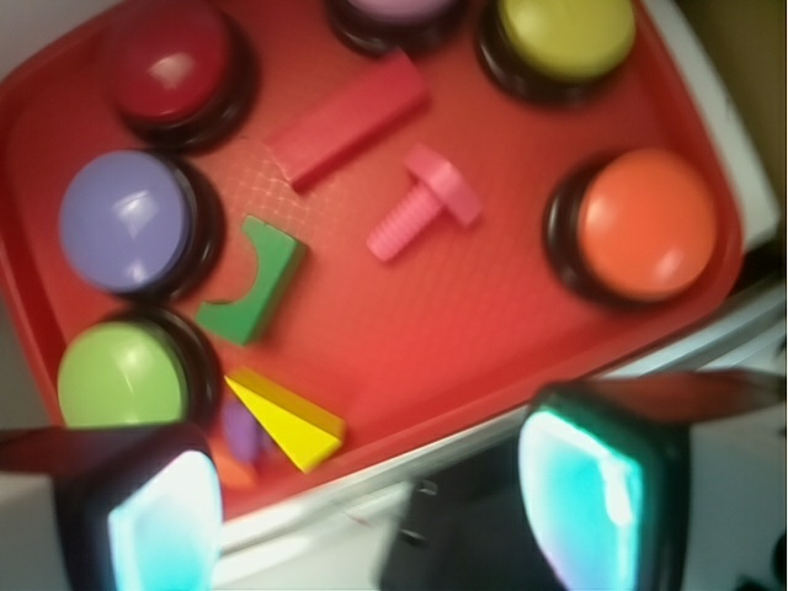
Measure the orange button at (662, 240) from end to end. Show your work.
Real size ≈ 7.2 cm
Edges: (597, 175), (698, 276)
Apparent size = √((698 − 597)² + (276 − 175)²) = 143 px
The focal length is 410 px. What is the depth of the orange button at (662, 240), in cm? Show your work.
Depth = focal length × real size / apparent size = 410 × 7.2 / 143 = 20.6 cm
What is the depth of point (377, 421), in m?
0.230
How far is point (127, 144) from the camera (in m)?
0.234
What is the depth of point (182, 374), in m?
0.206
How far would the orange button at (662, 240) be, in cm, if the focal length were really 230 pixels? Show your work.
Depth = focal length × real size / apparent size = 230 × 7.2 / 143 = 11.6 cm
